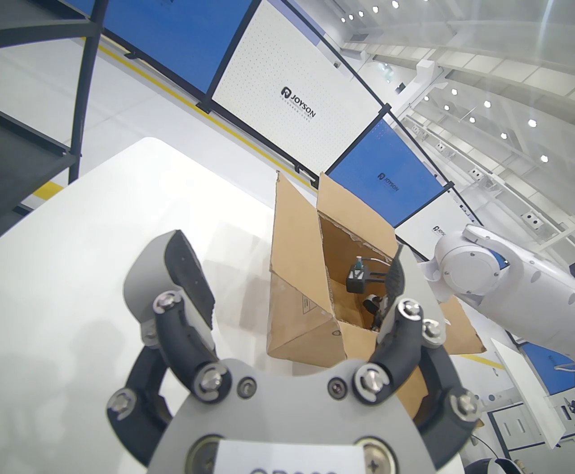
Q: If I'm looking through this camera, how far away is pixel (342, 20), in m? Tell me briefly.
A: Looks like 4.80 metres.
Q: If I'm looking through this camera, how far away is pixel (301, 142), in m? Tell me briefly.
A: Looks like 2.37 metres.
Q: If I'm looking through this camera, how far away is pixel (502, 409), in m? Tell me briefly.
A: Looks like 2.06 metres.
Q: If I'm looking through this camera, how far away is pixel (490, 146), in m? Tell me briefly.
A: Looks like 5.50 metres.
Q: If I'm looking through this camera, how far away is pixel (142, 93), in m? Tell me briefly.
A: Looks like 1.59 metres.
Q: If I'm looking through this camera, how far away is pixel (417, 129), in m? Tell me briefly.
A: Looks like 5.83 metres.
